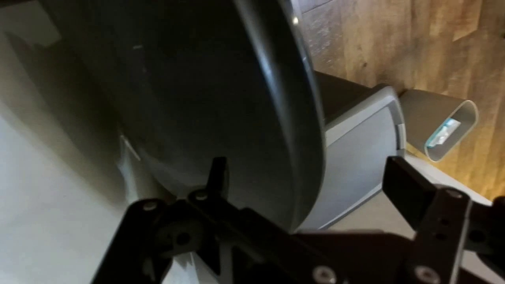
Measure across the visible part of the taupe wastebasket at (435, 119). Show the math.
Real span ≈ 30.8 cm
Edge pixels: (428, 157), (441, 94)
Span in the image = √((441 - 428)² + (157 - 94)²) = 64 px
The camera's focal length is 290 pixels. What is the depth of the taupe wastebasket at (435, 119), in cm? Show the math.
Distance = focal length · real span / span in the image = 290 · 30.8 / 64 = 139.6 cm
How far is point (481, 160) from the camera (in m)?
2.19
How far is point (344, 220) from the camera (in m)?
0.68
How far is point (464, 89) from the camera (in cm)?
169.2
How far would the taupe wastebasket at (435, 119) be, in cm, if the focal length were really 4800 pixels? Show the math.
Distance = focal length · real span / span in the image = 4800 · 30.8 / 64 = 2310.0 cm
